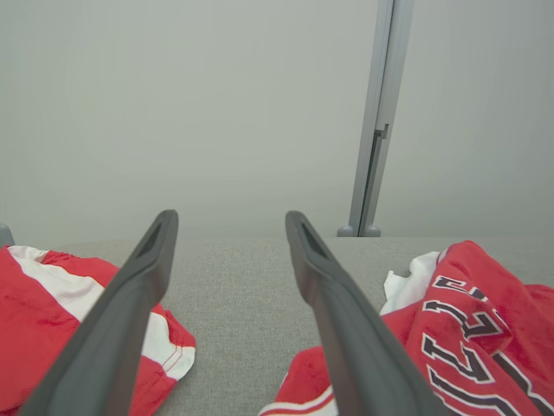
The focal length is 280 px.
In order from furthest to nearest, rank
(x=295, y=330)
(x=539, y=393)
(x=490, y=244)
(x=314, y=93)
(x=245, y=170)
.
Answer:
(x=245, y=170)
(x=314, y=93)
(x=490, y=244)
(x=295, y=330)
(x=539, y=393)

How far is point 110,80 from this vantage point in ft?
1.888

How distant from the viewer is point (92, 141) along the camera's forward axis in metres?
0.623

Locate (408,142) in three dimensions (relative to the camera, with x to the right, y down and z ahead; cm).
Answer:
(30.6, -15.4, 69.6)

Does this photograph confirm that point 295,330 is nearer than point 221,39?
Yes

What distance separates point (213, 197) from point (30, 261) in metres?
0.458

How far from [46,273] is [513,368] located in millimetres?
402

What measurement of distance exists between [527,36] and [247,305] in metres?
0.800

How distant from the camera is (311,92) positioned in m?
0.632

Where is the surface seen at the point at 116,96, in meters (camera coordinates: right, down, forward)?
(-0.362, -0.253, 0.590)

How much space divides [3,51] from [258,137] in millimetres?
608

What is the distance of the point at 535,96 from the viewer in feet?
2.222

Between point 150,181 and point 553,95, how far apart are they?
963 millimetres

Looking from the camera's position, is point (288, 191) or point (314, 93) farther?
point (288, 191)

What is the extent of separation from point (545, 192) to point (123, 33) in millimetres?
1084

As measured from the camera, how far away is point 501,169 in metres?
0.743

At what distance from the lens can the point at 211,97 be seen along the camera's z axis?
0.614 meters

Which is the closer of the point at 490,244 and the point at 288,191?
the point at 490,244

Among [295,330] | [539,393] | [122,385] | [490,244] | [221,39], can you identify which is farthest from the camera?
[221,39]

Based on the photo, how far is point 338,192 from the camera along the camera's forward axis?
2.407ft

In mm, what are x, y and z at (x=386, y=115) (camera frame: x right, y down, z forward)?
(249, -211, 669)

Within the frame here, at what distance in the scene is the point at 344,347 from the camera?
0.064 m

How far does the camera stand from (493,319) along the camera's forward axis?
0.739ft
